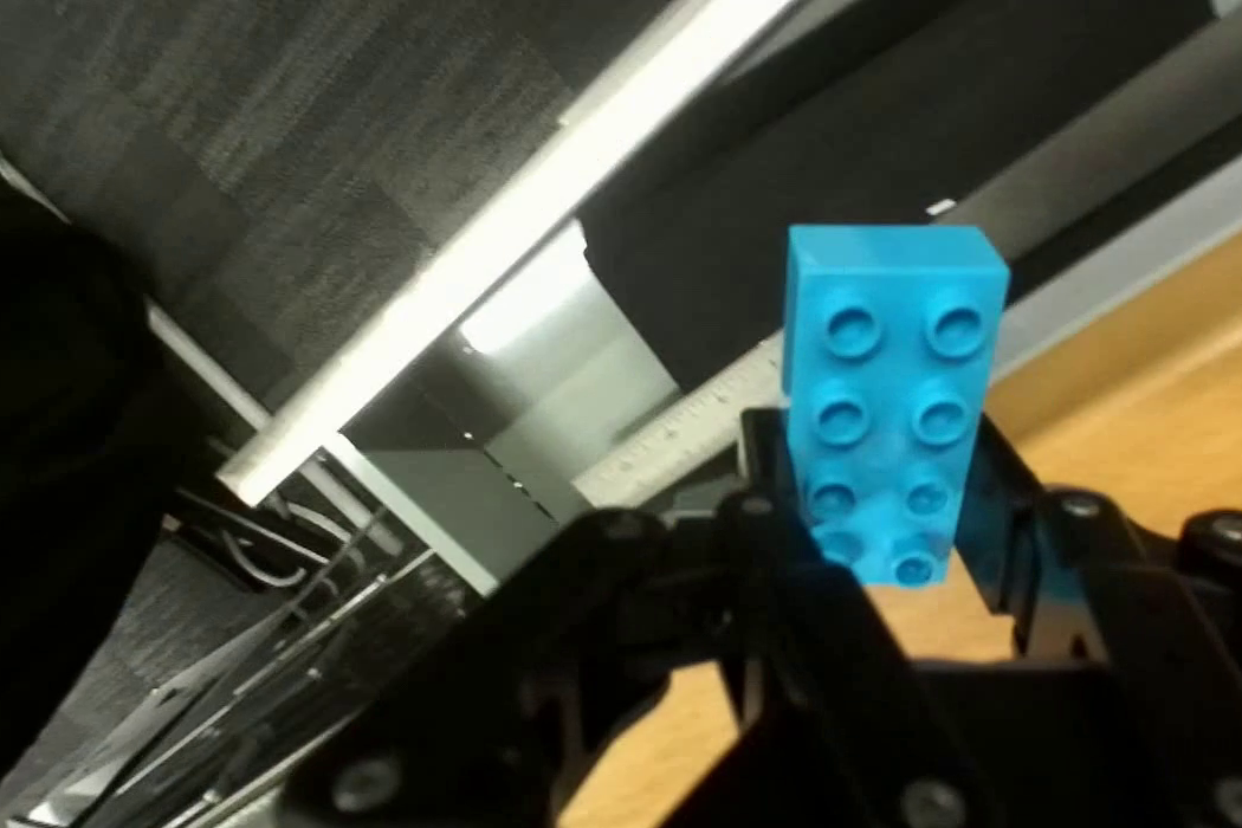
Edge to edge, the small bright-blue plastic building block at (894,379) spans 3.4 cm.
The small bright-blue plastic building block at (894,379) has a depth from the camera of 14.4 cm.
